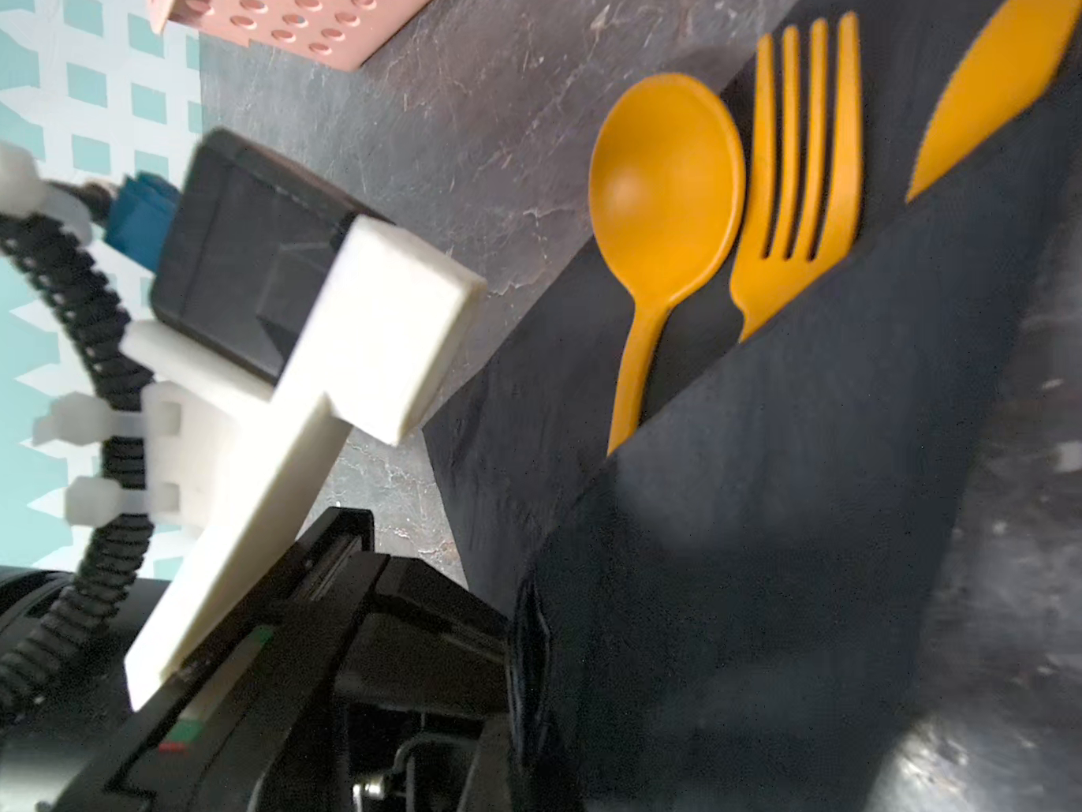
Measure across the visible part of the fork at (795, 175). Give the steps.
Real size ~ 2.2 cm
Opposite edges: (751, 170), (861, 183)
Size in the image = sqrt((861 - 751)**2 + (183 - 170)**2) = 111 px
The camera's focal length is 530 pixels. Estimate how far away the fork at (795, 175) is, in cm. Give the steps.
Distance = focal length * real size / size in the image = 530 * 2.2 / 111 = 10.5 cm
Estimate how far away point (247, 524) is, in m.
0.09
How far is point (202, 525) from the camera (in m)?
0.11
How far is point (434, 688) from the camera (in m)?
0.10
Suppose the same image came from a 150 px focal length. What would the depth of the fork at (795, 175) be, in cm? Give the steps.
Distance = focal length * real size / size in the image = 150 * 2.2 / 111 = 3.0 cm
